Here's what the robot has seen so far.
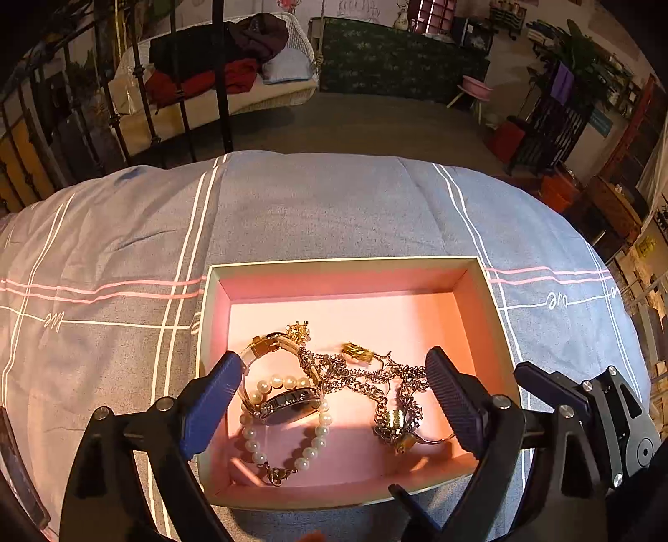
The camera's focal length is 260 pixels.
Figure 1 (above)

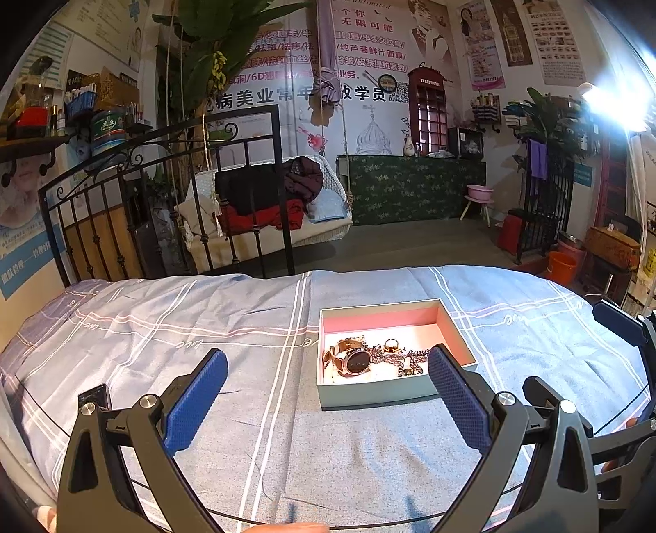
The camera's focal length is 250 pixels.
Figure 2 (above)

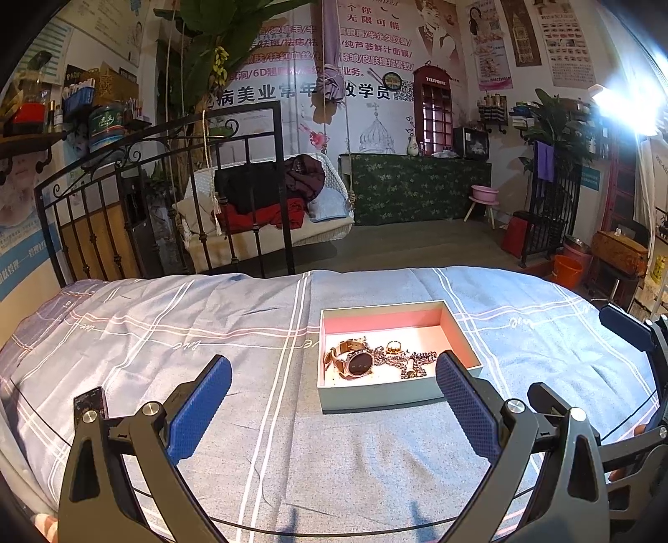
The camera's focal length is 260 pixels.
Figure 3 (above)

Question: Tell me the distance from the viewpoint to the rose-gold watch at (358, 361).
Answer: roughly 32.7 cm

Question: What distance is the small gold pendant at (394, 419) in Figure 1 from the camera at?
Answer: roughly 15.9 cm

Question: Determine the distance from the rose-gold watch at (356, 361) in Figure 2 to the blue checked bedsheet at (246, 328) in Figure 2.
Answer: roughly 22.2 cm

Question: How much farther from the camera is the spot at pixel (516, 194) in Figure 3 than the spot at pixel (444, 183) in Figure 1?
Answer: 205.1 cm

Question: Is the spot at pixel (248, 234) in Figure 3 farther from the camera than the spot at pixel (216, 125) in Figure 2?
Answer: nope

